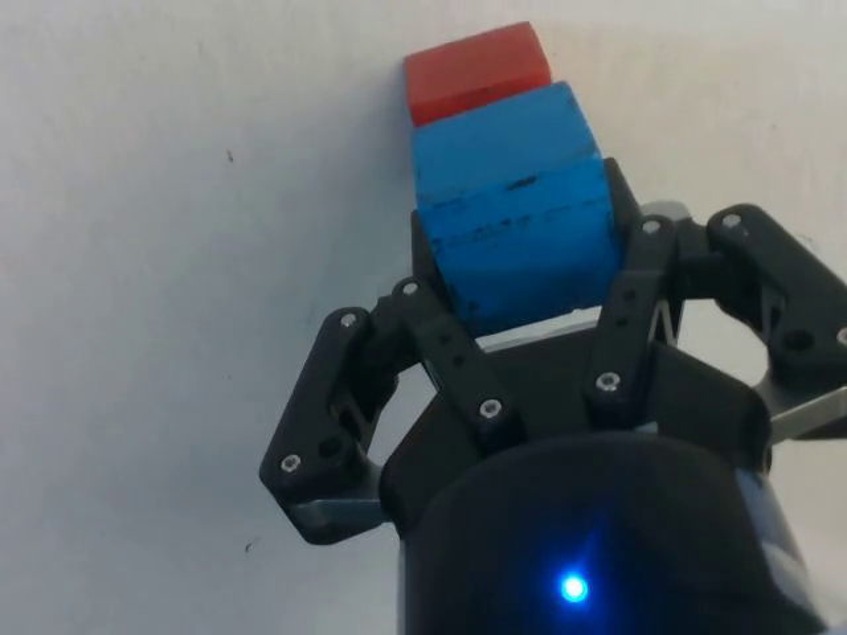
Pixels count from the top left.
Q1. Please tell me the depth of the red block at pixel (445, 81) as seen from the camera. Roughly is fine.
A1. 27 cm

